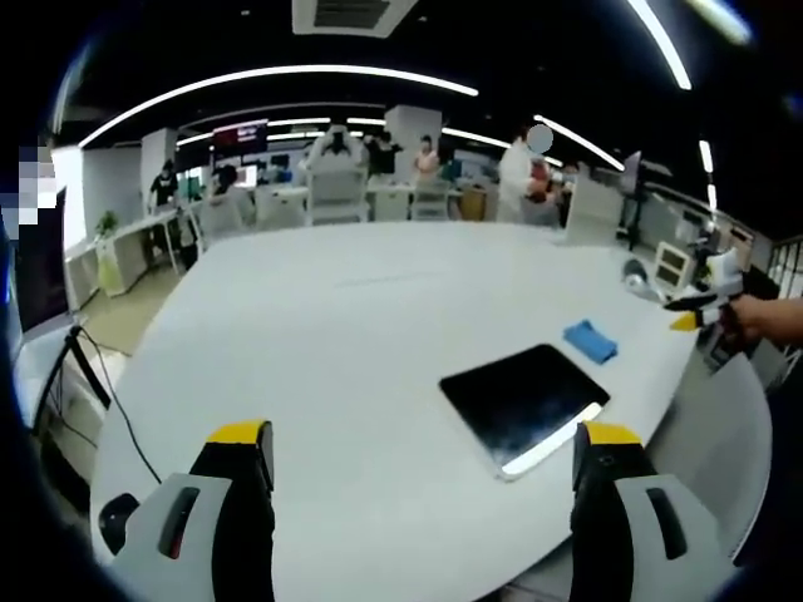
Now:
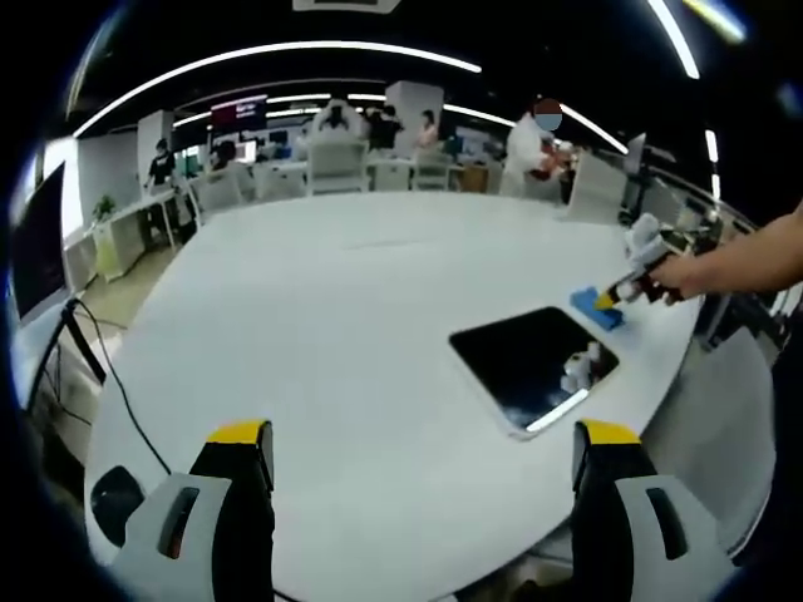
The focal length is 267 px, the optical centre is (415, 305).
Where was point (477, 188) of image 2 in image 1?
[475, 214]
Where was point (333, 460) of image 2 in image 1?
[329, 498]
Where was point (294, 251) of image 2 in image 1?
[292, 288]
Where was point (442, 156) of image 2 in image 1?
[440, 182]
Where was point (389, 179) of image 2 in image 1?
[388, 206]
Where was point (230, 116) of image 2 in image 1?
[232, 138]
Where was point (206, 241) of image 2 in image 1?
[207, 270]
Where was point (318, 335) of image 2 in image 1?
[314, 378]
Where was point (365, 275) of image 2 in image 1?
[361, 315]
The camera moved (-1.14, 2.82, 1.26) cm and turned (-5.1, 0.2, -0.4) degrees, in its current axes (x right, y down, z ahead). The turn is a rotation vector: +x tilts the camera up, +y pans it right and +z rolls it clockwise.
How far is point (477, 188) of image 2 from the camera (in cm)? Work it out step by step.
In image 1: (475, 214)
Lens distortion: too large to triangulate
Estimated depth ≈ 453.7 cm
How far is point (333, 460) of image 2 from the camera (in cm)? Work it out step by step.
In image 1: (329, 498)
Lens distortion: too large to triangulate
Estimated depth ≈ 19.5 cm
